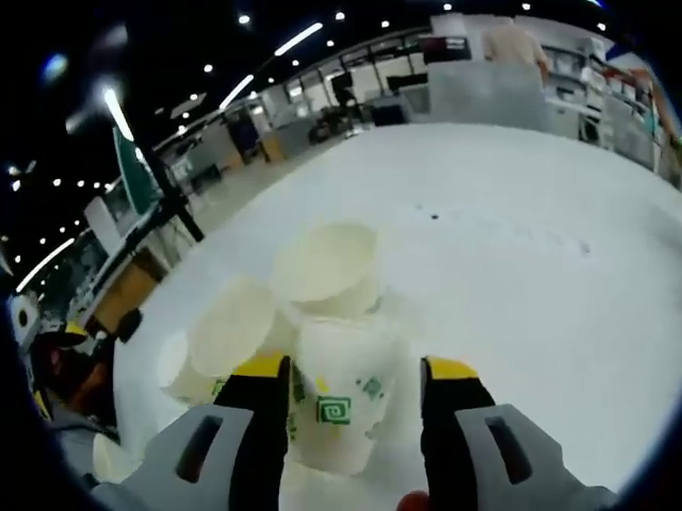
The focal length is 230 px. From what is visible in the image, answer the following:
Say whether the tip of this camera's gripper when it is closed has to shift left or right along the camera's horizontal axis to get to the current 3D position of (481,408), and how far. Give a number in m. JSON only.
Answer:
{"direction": "right", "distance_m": 0.033}

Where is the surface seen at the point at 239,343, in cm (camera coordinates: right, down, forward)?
(-6.6, 4.9, 11.4)

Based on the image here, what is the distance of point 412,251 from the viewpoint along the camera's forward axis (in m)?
0.245

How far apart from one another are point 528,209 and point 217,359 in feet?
1.201

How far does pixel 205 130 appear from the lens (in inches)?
157.94

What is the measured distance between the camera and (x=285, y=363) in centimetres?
9.3

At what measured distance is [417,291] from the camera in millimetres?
204

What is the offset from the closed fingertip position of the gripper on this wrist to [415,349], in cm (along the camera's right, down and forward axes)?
(3.8, 1.5, 3.5)

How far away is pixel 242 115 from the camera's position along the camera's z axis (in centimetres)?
418.2

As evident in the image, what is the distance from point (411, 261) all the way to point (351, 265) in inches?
4.62

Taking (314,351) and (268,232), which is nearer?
(314,351)

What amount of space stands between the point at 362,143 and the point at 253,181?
4.232 metres

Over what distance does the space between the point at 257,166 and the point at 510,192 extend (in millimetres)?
6092

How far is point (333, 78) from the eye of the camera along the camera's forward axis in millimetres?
3408

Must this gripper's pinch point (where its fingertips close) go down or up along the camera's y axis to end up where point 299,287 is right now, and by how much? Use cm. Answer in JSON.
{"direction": "up", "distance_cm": 3.8}

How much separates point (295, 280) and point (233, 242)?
350 millimetres

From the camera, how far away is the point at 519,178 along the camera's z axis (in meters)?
0.295

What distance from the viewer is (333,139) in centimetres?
457.3

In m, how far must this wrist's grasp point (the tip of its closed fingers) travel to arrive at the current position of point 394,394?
0.048

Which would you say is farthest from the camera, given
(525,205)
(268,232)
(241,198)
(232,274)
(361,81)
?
(361,81)

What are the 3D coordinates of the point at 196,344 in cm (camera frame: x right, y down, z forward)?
(-10.6, 5.8, 11.9)

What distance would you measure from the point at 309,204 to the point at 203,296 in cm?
25.8

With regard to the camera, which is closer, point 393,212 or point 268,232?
point 393,212

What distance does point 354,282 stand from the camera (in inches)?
4.89

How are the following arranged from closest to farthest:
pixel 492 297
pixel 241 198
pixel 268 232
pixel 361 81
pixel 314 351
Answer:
pixel 314 351 < pixel 492 297 < pixel 268 232 < pixel 241 198 < pixel 361 81

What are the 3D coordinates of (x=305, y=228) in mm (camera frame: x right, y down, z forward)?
(-75, -50, 355)

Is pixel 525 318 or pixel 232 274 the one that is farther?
pixel 232 274
